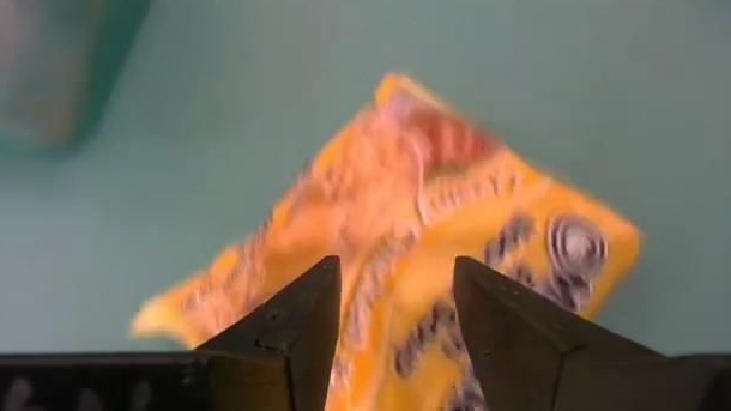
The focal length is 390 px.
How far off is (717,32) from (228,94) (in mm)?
240

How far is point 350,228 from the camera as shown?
0.14 metres

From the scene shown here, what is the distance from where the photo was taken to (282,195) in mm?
168

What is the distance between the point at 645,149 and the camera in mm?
171

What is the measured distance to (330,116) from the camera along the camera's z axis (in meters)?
0.18

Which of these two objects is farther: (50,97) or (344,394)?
(50,97)

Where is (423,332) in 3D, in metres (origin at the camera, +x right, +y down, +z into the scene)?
(0.019, 0.041, 0.125)

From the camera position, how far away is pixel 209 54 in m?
0.19

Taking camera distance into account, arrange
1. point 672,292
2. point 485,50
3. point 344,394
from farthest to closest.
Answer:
point 485,50
point 672,292
point 344,394

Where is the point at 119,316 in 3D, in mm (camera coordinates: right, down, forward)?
(-99, 45, 154)

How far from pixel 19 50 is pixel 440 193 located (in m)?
0.16

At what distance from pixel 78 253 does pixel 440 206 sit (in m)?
0.15

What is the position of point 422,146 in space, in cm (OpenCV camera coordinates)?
(2.1, -2.2, 14.3)

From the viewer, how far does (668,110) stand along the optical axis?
6.97 inches

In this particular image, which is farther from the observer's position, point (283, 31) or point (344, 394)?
point (283, 31)

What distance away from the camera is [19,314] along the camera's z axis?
0.15 metres

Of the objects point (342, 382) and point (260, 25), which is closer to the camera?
point (342, 382)

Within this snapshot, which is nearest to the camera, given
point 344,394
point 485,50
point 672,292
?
point 344,394

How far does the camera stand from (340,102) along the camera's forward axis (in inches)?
7.18

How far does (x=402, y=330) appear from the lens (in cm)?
12.6

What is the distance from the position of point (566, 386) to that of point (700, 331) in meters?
0.13

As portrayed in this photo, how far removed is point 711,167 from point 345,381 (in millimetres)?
178
